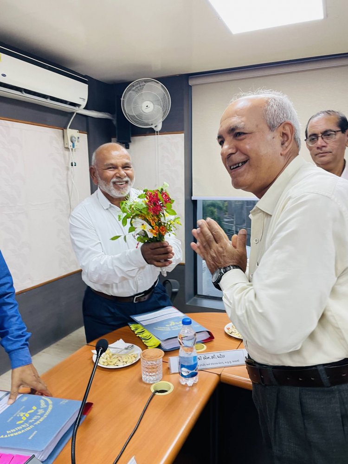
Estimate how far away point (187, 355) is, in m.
1.30
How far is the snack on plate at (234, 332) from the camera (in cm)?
174.2
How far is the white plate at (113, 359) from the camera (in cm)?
154.1
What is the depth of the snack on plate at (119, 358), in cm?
147.4
